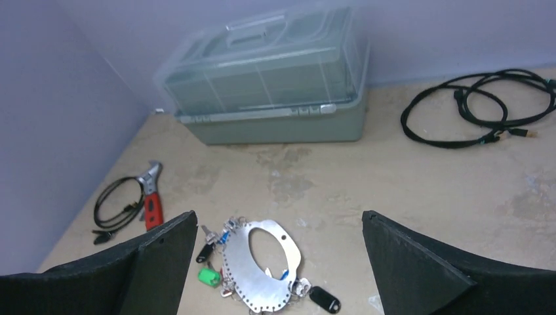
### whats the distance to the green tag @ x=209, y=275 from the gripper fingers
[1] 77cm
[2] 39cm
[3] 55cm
2

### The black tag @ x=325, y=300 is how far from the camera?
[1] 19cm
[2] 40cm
2

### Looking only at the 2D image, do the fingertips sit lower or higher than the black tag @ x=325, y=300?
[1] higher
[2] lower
1

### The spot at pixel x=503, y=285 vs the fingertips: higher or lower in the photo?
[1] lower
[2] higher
1

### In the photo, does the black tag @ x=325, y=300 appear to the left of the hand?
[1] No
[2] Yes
1

